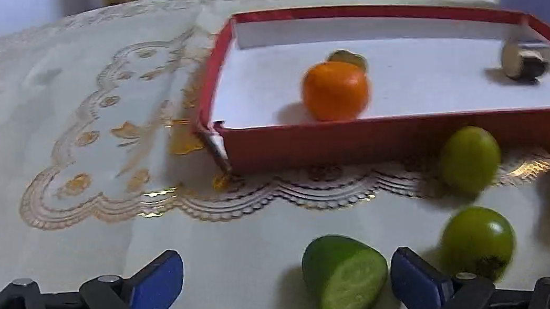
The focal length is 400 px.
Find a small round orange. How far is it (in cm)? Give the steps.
Position in the image: (336, 90)
Edge pixels: (301, 91), (369, 91)
Span in pixels = 369 - 301 = 68 px
Physical span ~ 4.2 cm
Distance = focal length * physical span / span in pixels = 400 * 4.2 / 68 = 24.7 cm
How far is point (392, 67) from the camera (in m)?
0.310
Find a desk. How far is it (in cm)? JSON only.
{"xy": [29, 149], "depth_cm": 25.0}
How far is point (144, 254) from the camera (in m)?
0.171
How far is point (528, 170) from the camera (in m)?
0.202
